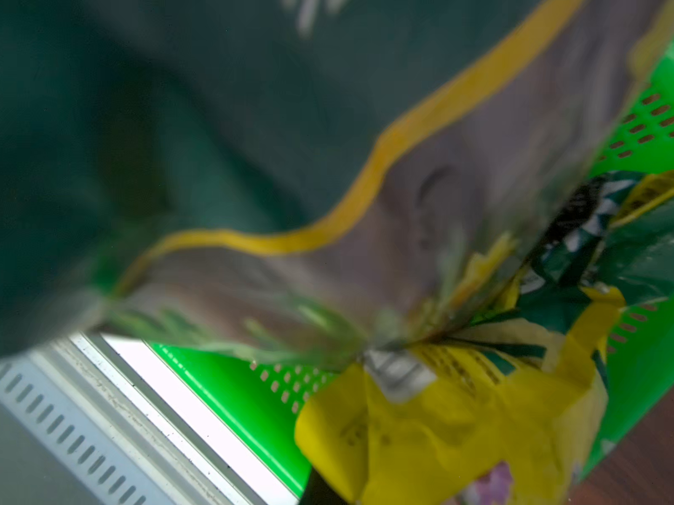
1. At what distance from the camera does the spot at pixel 113,380 appear? Reply in plain English.
The spot at pixel 113,380 appears at a camera distance of 8.6 inches.
2. How far is the spot at pixel 18,432 from me, looking through this camera? Reply in plain English.
From the viewpoint of this photo, the spot at pixel 18,432 is 8.5 inches away.
3. So how far away from us is the spot at pixel 245,393 in this picture? Reply in plain English.
The spot at pixel 245,393 has a depth from the camera of 4.8 inches.
4. Please report the distance between the lens and the spot at pixel 42,480. Reply in plain English.
The picture puts the spot at pixel 42,480 at a depth of 8.5 inches.
5. What is the distance between the camera and the spot at pixel 143,453? Reply in plain English.
Relative to the camera, the spot at pixel 143,453 sits at a depth of 8.6 inches.
